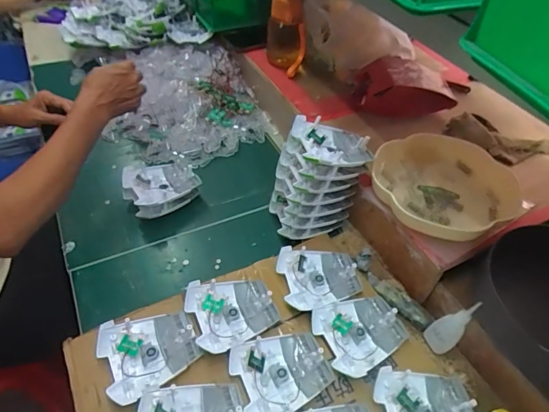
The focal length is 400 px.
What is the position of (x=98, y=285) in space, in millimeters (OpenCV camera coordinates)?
(-241, 109, 560)

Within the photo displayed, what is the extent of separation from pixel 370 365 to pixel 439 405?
0.086 meters

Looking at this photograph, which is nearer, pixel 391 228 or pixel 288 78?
pixel 391 228

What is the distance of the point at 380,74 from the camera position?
704 mm

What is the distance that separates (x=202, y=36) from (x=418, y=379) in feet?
2.571

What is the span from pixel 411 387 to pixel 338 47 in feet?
1.941

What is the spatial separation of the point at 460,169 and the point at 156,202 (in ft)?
1.524

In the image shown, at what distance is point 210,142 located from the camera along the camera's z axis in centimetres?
75.0

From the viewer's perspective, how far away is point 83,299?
549 millimetres

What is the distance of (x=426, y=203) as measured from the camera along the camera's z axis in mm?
561

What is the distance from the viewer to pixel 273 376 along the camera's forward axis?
472 mm

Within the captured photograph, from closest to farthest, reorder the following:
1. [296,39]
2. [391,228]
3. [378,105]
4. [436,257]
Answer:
[436,257] < [391,228] < [378,105] < [296,39]

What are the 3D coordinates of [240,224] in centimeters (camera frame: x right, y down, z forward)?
(-5.4, 2.9, 64.4)

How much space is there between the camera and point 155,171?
2.153 feet

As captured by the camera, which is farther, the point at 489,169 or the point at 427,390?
the point at 489,169

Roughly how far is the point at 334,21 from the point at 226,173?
355 millimetres

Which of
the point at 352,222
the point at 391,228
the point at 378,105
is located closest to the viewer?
the point at 391,228

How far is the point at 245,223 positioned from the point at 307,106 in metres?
0.242

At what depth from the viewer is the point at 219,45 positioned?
86.7 cm

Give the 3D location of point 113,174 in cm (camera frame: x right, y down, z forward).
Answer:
(-27.3, -5.3, 69.0)

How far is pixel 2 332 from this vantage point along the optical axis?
642 mm

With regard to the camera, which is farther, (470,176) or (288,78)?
(288,78)

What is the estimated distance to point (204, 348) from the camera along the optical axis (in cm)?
47.8
